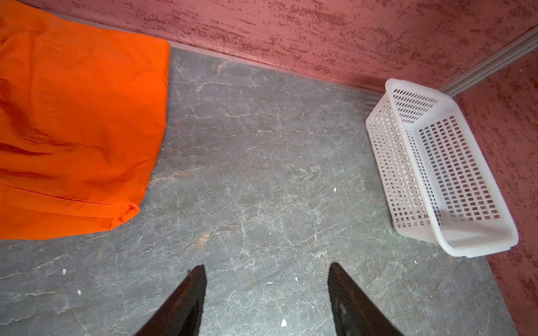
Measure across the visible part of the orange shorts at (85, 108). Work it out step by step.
True size ≈ 28.9 cm
Endpoints: (85, 25), (85, 233)
Apparent size = 233 - 25 = 208 px
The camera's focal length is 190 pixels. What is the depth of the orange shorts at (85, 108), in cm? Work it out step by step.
Depth = focal length × true size / apparent size = 190 × 28.9 / 208 = 26.4 cm
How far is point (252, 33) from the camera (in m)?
0.404
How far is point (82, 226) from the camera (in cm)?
22.7
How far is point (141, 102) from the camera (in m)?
0.300
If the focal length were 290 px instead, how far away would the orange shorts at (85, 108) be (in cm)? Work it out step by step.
Depth = focal length × true size / apparent size = 290 × 28.9 / 208 = 40.3 cm
